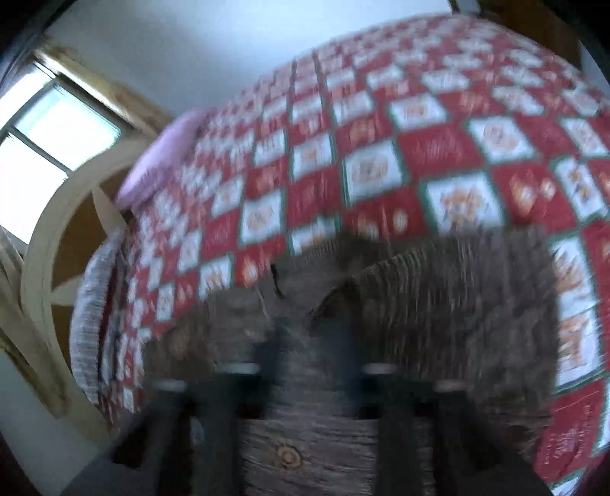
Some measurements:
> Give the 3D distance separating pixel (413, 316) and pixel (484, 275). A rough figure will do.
around 7 centimetres
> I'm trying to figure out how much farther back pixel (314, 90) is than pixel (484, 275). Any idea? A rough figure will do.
around 34 centimetres
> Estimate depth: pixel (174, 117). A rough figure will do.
around 120 centimetres
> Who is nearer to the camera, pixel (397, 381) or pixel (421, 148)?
pixel (397, 381)
